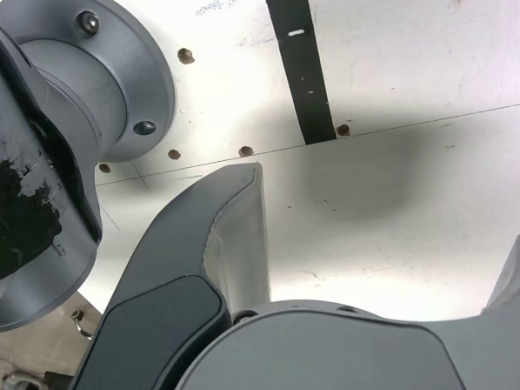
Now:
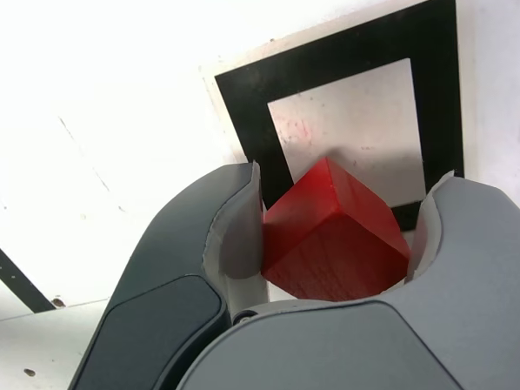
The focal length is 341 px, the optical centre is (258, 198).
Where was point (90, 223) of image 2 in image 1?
[461, 11]
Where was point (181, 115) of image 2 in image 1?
out of view
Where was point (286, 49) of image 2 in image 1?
out of view
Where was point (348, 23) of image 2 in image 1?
out of view
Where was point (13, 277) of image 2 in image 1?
[309, 93]
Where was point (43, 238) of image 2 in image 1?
[385, 34]
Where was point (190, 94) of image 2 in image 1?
out of view
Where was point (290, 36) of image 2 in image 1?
out of view
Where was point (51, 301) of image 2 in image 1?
[336, 128]
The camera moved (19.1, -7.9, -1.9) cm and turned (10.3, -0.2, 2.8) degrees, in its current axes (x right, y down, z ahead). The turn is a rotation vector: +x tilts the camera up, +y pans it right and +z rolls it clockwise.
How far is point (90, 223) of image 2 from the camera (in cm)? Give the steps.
Match in image 1: (461, 11)
Lens distortion: small
Corrected for the turn = (461, 11) rotated by (-10.3, 0.2, -2.8) degrees = (439, 75)
Parallax in x = 439 − 90 = 349 px
Pixels from centre = 439 − 258 = 181 px
Depth = (focal length × move right − pixels from centre × move ahead) / parallax = (341 × 19.1 − 181 × (-1.9)) / 349 = (6513.1 − (-343.9)) / 349 = 6857 / 349 = 19.6 cm
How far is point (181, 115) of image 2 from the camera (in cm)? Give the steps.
Match in image 1: out of view, so can't triangulate
Depth by eye ≈ 15.7 cm
